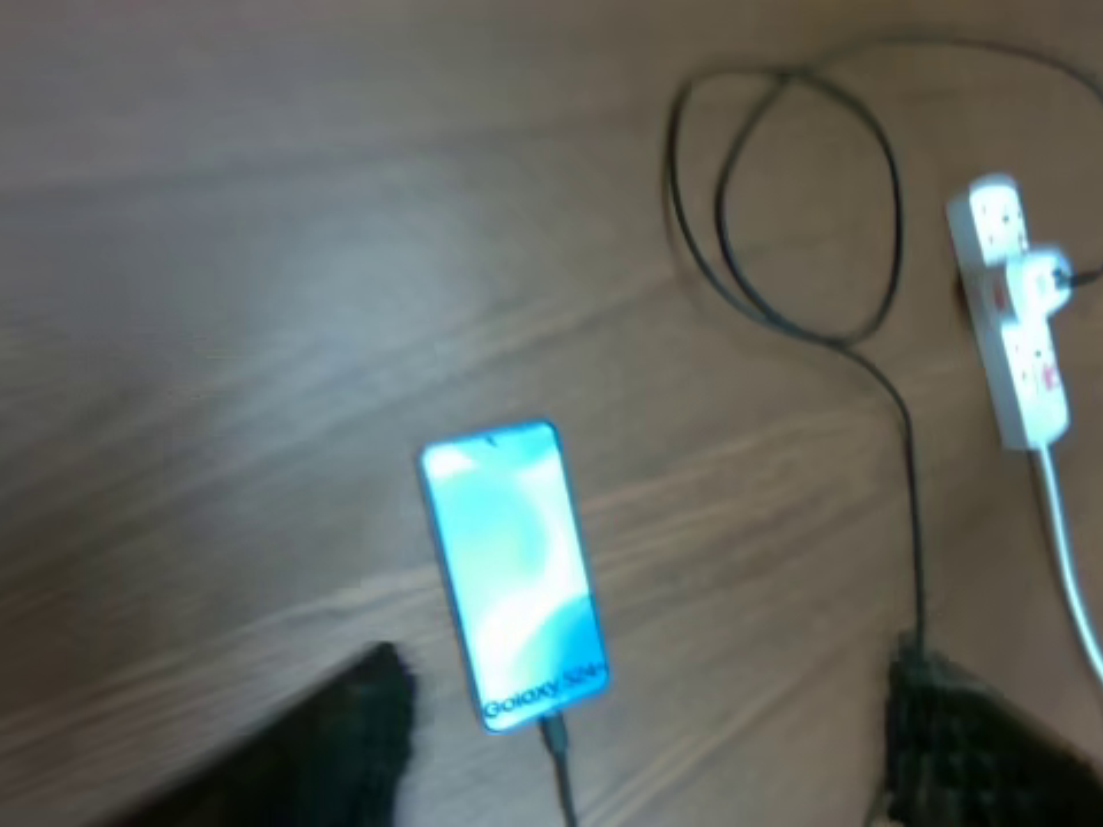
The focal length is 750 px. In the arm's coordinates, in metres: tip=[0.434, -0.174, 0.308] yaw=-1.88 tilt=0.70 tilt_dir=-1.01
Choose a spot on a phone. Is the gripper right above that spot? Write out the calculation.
Phone: pixel (495, 474)
Where the gripper would land: (349, 509)
Offset right in the image ~ 0.071 m
Offset up in the image ~ 0.018 m
Image right, in the arm's axes = (cos(yaw), sin(yaw)) = (cos(-1.88), sin(-1.88)) = (-0.304, -0.953)
Image up, in the arm's axes = (-sin(yaw), cos(yaw)) = (0.953, -0.304)
Move = offset right * image right + offset up * image up = 0.071 * (-0.304, -0.953) + 0.018 * (0.953, -0.304) = (-0.004, -0.073) m
Target = tip + move = (0.434, -0.174) + (-0.004, -0.073) = (0.430, -0.247) m
Length of the move = sqrt((-0.004)**2 + (-0.073)**2) = 0.073 m
Lined up (within 0.02 m)? 0.073 >= 0.02, so no
